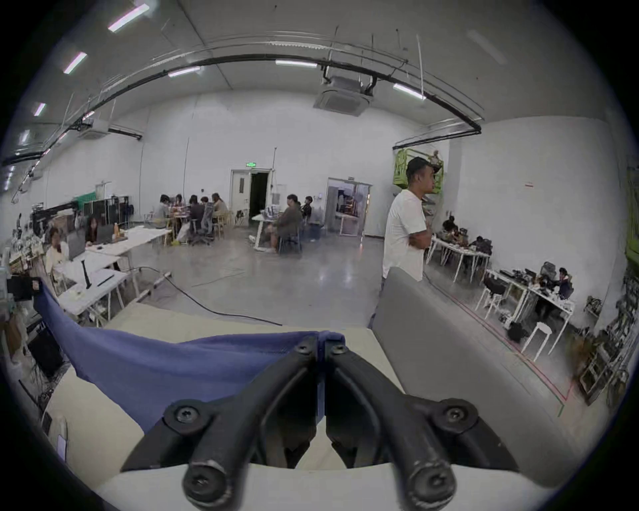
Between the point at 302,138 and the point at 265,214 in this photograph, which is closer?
the point at 265,214

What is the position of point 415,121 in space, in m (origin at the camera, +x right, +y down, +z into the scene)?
(3.962, -5.531, 5.868)

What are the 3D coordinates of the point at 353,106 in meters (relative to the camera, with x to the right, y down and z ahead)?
(0.677, -2.922, 2.935)

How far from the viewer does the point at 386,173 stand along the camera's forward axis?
660.7 centimetres

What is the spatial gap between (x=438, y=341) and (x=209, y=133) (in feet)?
26.210

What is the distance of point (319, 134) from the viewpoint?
5.831m

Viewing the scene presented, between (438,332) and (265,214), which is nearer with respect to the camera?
(438,332)

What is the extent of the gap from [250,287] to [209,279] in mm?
705

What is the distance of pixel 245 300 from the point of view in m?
2.264

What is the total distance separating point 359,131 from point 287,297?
6.482 metres

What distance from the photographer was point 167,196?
11.811ft

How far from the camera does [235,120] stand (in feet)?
17.031

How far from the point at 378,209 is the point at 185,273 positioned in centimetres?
667.1

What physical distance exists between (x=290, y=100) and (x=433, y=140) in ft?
16.427

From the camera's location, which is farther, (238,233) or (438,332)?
(238,233)

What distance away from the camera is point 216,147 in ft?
17.785

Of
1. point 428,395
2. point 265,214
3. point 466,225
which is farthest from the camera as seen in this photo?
point 466,225

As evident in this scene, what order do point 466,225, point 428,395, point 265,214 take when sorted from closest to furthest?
point 428,395
point 265,214
point 466,225

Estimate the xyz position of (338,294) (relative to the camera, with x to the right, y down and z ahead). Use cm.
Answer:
(29.0, 58.9, 277.5)

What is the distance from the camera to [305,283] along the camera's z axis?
3012mm

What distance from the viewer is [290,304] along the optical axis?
2363 millimetres

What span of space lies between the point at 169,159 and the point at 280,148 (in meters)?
4.465

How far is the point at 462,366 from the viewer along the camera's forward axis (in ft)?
1.525
